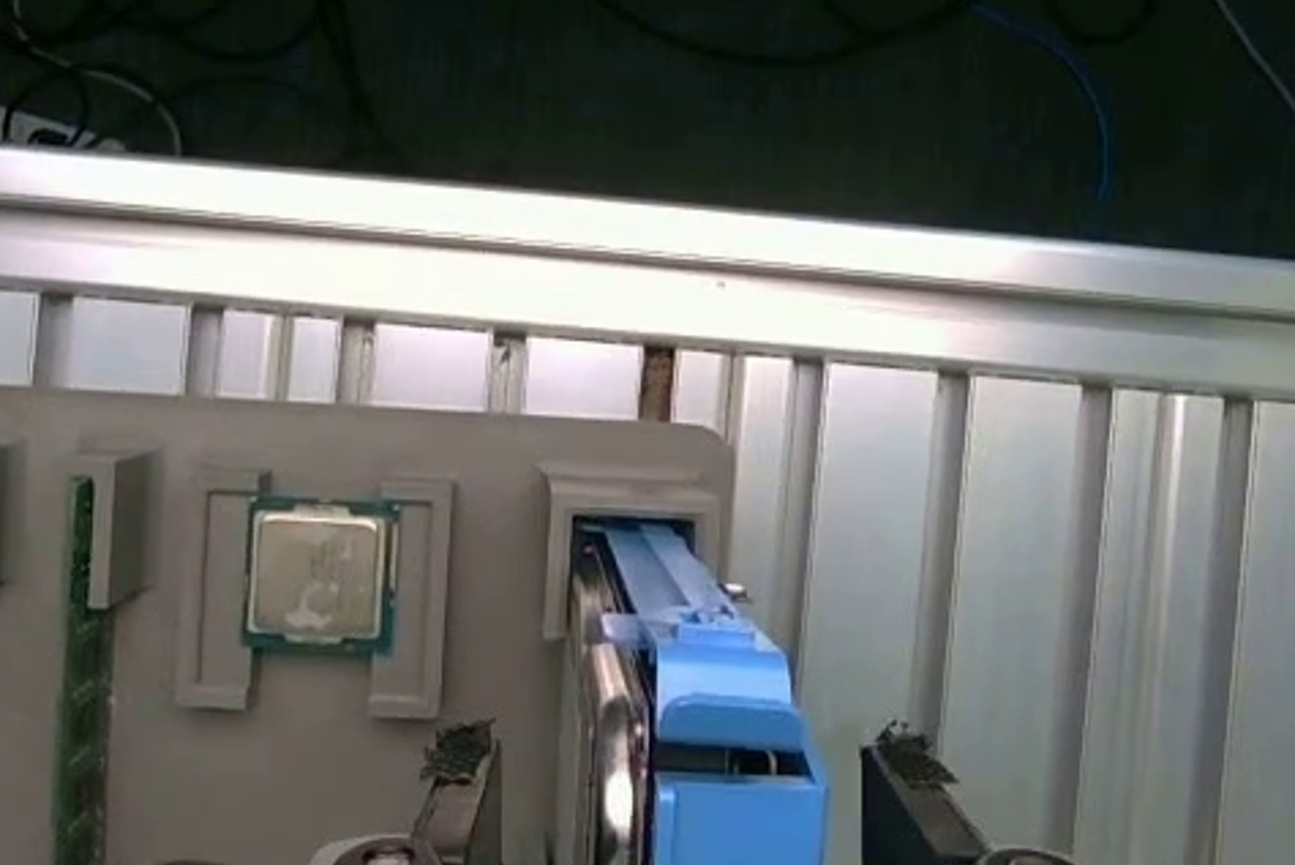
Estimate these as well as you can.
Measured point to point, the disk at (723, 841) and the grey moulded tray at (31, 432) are 21 centimeters apart.
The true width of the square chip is 3 centimeters.
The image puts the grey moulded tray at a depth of 27 centimeters.
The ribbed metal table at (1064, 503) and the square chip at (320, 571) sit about 20 centimeters from each other.
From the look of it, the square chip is 26 centimeters from the camera.
